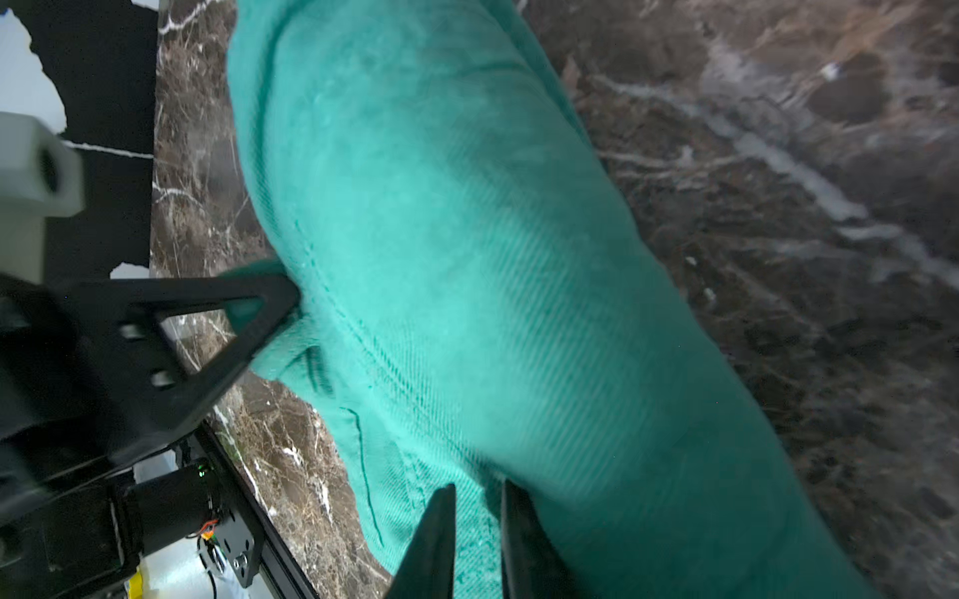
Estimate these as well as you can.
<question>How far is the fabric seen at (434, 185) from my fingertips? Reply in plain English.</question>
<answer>About 7.9 cm from the fabric.</answer>
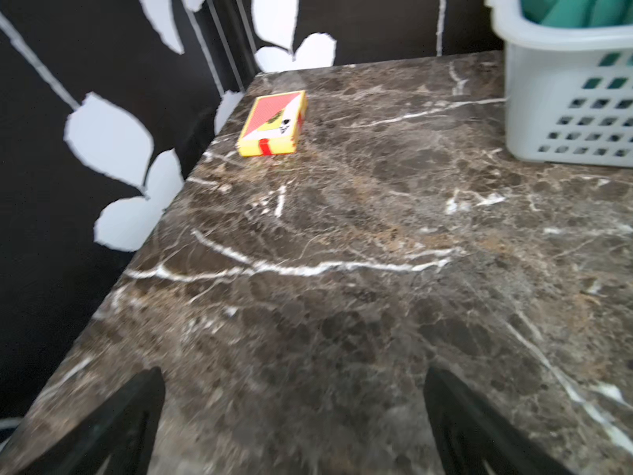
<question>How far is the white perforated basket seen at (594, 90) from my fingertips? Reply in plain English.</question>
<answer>About 22.6 cm from the white perforated basket.</answer>
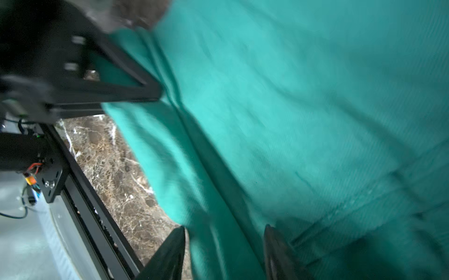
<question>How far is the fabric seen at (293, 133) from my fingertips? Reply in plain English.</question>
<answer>About 7.5 cm from the fabric.</answer>
